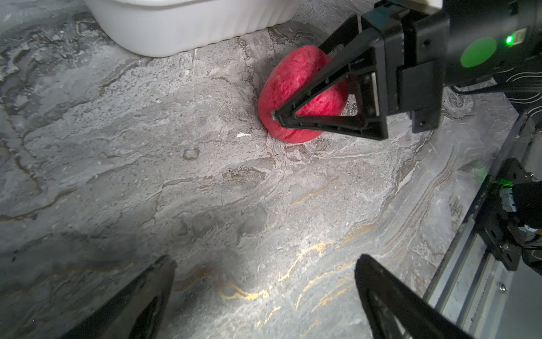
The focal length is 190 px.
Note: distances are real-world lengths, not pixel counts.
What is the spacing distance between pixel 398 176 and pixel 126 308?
0.929 ft

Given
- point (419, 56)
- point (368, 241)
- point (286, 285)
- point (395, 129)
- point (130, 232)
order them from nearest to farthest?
point (419, 56) < point (130, 232) < point (286, 285) < point (368, 241) < point (395, 129)

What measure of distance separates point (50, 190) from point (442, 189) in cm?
41.7

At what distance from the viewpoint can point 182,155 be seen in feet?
0.536

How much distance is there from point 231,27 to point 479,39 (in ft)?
0.626

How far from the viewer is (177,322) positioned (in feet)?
0.435

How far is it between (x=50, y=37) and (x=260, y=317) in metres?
0.270

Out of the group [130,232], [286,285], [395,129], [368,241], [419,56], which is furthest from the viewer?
[395,129]

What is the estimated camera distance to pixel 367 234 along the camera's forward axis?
0.205 meters

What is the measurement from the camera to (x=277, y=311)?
0.511 ft

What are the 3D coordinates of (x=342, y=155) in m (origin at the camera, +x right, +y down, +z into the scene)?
(0.088, -0.006, 0.222)

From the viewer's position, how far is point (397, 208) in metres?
0.229

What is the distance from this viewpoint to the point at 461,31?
0.116m

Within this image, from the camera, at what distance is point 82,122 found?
5.71 inches

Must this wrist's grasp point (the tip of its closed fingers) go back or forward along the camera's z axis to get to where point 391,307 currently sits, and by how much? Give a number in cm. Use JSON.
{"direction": "back", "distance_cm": 2.1}

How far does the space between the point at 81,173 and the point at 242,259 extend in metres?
0.134

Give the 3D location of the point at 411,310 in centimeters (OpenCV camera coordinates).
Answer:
(5.0, 4.9, 6.6)

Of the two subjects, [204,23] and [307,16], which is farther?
[307,16]

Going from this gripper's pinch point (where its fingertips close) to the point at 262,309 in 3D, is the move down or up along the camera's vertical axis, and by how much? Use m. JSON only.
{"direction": "down", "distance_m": 0.061}

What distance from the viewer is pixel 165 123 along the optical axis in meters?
0.165

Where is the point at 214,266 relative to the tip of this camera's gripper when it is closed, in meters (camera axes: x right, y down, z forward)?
(-0.042, 0.027, 0.054)

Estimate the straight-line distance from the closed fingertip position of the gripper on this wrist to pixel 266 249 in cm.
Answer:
7.4

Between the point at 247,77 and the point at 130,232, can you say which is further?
the point at 247,77

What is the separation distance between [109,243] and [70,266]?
22mm

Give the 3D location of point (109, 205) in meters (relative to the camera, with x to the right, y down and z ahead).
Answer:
(-0.114, 0.031, 0.137)

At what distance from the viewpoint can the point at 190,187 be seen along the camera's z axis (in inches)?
6.25
